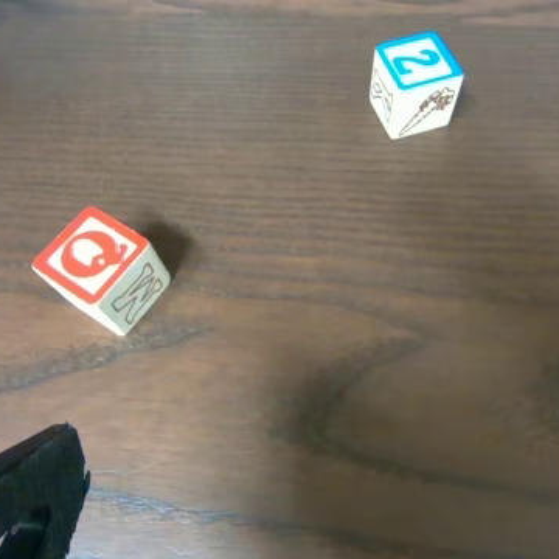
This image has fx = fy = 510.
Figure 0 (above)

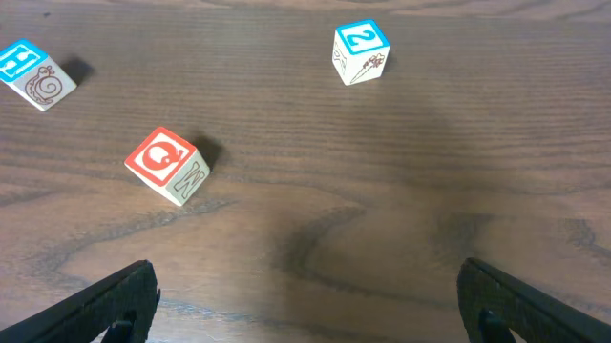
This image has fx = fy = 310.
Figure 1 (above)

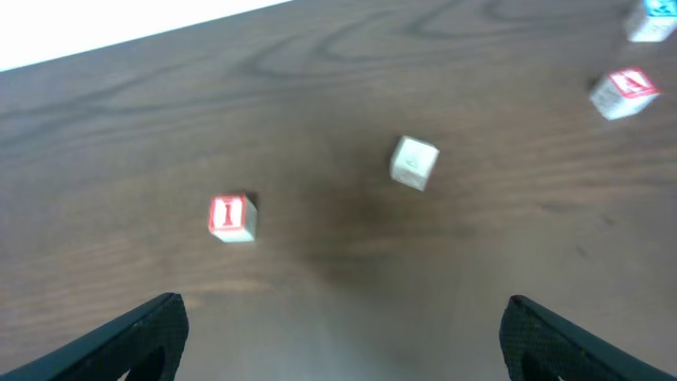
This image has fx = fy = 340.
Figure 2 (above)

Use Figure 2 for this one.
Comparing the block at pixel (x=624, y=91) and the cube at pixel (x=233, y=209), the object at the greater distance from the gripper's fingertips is the block.
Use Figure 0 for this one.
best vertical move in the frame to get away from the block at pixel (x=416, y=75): down
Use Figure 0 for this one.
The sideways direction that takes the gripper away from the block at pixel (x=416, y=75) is left.
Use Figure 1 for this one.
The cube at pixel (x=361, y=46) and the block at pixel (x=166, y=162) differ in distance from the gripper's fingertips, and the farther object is the cube.
